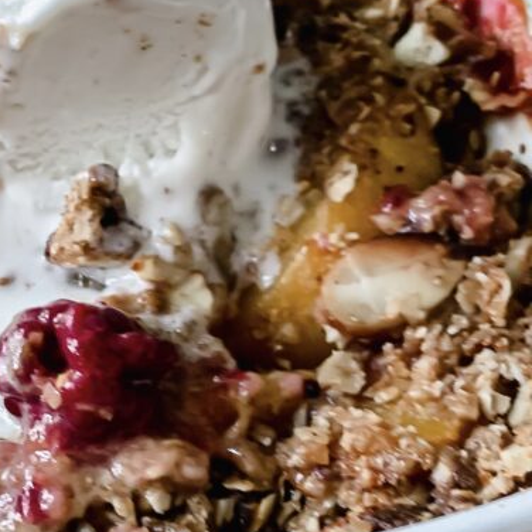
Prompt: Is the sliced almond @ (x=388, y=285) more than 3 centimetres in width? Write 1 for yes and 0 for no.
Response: 0

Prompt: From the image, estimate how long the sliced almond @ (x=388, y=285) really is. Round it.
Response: That's around 2 centimetres.

